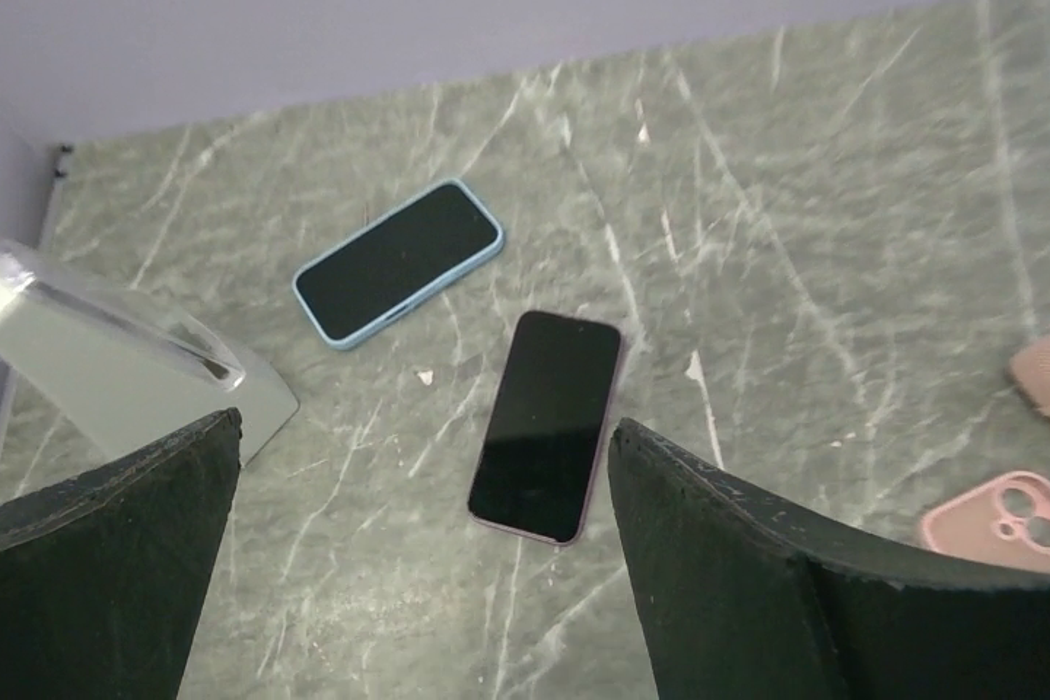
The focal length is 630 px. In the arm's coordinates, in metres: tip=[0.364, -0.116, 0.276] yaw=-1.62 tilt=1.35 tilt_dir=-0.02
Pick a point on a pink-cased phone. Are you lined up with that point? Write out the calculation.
Pink-cased phone: pixel (1002, 525)
Spot straight below the gripper: (491, 573)
Error right in the image ≈ 0.284 m
Error up in the image ≈ 0.021 m
Image right, in the arm's axes = (cos(yaw), sin(yaw)) = (cos(-1.62), sin(-1.62)) = (-0.049, -0.999)
Image up, in the arm's axes = (-sin(yaw), cos(yaw)) = (0.999, -0.049)
Move = error right × image right + error up × image up = 0.284 × (-0.049, -0.999) + 0.021 × (0.999, -0.049) = (0.007, -0.285) m
Goal = tip + move = (0.364, -0.116) + (0.007, -0.285) = (0.371, -0.401) m
Distance to move = √(0.007² + (-0.285)²) = 0.285 m
Lined up (within 0.02 m)? 0.285 ≥ 0.02, so no
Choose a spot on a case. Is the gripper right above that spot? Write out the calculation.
Case: pixel (362, 334)
Spot straight below the gripper: (491, 573)
Error right in the image ≈ -0.087 m
Error up in the image ≈ 0.160 m
Image right, in the arm's axes = (cos(yaw), sin(yaw)) = (cos(-1.62), sin(-1.62)) = (-0.049, -0.999)
Image up, in the arm's axes = (-sin(yaw), cos(yaw)) = (0.999, -0.049)
Move = error right × image right + error up × image up = -0.087 × (-0.049, -0.999) + 0.160 × (0.999, -0.049) = (0.164, 0.079) m
Goal = tip + move = (0.364, -0.116) + (0.164, 0.079) = (0.528, -0.037) m
Distance to move = √(0.164² + 0.079²) = 0.182 m
Lined up (within 0.02 m)? 0.182 ≥ 0.02, so no
